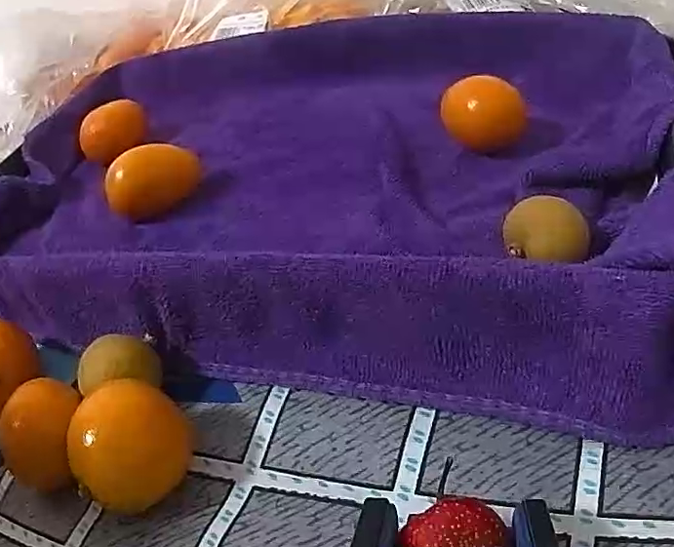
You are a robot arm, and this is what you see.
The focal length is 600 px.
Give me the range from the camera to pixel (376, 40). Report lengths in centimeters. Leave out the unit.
30.7
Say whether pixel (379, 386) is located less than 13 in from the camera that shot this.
Yes.
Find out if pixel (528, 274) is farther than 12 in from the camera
No.
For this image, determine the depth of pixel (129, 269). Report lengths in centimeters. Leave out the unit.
17.2
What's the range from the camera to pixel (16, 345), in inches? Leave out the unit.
7.3
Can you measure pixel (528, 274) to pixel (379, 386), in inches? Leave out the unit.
2.0
